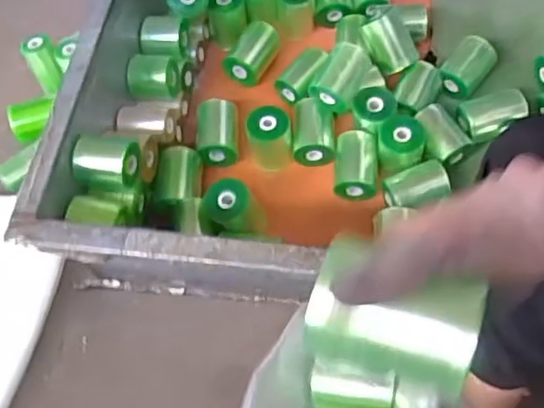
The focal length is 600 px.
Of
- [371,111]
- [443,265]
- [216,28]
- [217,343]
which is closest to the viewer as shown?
[443,265]

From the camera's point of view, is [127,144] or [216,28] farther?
[216,28]

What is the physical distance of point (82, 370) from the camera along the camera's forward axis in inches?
30.21

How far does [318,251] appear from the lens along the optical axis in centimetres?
64.8

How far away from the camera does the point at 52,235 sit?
2.255 feet

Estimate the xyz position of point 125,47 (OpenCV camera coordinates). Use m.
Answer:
(-0.222, -0.237, 0.931)

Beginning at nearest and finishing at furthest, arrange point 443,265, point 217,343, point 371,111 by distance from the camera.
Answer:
point 443,265
point 217,343
point 371,111

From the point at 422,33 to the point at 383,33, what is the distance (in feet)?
0.38

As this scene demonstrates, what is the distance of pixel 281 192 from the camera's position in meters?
0.89

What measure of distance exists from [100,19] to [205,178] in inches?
10.43

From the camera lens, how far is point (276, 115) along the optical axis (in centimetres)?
86.2

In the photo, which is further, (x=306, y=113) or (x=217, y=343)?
(x=306, y=113)

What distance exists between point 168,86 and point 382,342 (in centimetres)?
69.2

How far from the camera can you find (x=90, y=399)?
747 mm

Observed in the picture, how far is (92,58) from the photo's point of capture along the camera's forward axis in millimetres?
809

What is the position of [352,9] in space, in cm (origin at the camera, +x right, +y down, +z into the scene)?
(13.4, -32.2, 99.9)

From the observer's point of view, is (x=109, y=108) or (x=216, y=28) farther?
(x=216, y=28)

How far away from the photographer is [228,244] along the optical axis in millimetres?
653

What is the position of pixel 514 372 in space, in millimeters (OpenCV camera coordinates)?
(225, 156, 550)

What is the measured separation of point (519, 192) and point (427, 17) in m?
0.75

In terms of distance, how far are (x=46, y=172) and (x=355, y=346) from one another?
0.54 meters

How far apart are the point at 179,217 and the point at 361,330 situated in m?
0.56

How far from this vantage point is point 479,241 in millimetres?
295
